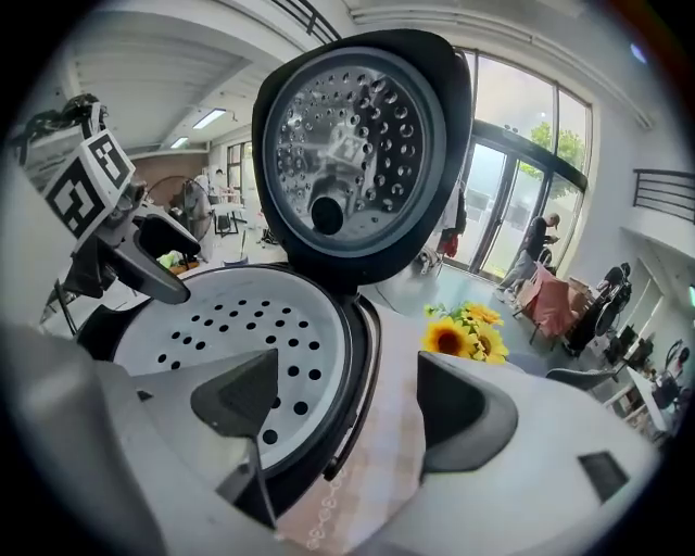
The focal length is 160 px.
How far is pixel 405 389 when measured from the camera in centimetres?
26.2

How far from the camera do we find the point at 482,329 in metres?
0.228

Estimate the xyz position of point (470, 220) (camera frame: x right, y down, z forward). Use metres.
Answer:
(2.190, -0.948, 2.456)

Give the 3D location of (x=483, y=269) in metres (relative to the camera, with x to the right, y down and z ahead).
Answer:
(2.619, -0.082, 2.638)

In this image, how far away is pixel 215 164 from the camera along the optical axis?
4.132 m

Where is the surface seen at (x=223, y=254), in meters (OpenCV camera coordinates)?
(-2.329, -0.364, 2.631)

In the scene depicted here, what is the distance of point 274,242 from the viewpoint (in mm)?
3222

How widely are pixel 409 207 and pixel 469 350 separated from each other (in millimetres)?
238

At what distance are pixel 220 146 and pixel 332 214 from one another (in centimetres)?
684.0

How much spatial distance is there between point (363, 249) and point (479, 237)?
336.4 cm

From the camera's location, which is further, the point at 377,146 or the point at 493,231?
the point at 493,231

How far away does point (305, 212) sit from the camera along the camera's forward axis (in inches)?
8.15

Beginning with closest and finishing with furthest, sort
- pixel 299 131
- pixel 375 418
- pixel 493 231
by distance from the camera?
pixel 299 131
pixel 375 418
pixel 493 231

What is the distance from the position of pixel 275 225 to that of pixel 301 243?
0.056 metres

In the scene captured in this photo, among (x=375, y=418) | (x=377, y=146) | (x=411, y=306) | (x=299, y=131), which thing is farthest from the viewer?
(x=411, y=306)

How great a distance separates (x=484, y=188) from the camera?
2.126 m

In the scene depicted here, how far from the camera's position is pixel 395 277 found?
2.217 meters

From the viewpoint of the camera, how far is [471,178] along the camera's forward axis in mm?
2164

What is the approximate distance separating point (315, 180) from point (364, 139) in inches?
2.97

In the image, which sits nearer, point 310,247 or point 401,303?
point 310,247

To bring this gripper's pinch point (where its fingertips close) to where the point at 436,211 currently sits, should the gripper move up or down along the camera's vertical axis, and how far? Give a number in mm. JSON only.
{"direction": "up", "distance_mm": 105}

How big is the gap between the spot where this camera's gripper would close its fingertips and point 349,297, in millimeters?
109

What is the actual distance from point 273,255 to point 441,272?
289.7cm

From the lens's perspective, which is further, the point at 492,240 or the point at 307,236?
the point at 492,240

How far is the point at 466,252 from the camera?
2694mm

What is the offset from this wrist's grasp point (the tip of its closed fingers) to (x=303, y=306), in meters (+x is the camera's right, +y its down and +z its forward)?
(-0.035, -0.022, 0.043)

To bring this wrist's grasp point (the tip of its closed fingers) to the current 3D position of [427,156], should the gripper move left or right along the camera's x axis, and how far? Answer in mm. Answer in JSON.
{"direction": "right", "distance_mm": 71}
